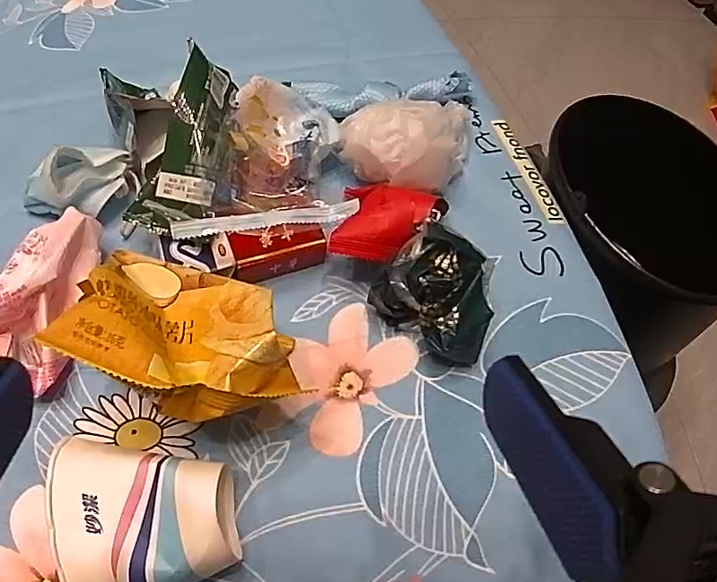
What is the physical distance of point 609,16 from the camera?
4.478 ft

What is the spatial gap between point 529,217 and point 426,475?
192 mm

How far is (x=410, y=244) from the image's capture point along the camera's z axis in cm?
29.6

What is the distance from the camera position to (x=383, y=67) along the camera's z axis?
0.456 m

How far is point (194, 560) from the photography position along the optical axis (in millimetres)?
213

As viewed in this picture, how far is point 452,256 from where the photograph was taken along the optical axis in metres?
0.286

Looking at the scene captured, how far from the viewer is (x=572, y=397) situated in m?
0.309

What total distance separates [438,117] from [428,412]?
0.577ft

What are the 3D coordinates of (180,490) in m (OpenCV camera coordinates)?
(-0.073, 0.089, 0.221)

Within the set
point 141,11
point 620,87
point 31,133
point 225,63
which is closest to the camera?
point 31,133

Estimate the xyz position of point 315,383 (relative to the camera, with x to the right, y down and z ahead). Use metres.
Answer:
(-0.023, 0.051, 0.302)

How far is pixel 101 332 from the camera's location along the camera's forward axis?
0.207 meters

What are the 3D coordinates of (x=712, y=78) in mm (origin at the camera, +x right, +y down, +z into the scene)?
(1051, -539, 1260)

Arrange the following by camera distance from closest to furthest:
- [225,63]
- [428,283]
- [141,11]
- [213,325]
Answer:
1. [213,325]
2. [428,283]
3. [225,63]
4. [141,11]

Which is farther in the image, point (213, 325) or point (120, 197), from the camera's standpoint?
point (120, 197)

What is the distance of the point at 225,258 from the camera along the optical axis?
12.34 inches

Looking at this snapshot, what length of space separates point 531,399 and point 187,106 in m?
0.282

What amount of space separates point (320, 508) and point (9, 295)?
0.195 meters

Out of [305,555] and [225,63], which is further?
[225,63]

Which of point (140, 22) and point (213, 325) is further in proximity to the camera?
point (140, 22)

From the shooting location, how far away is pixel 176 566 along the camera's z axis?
211 millimetres

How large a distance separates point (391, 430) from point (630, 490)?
0.726 ft

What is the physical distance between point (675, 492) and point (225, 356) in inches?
7.54
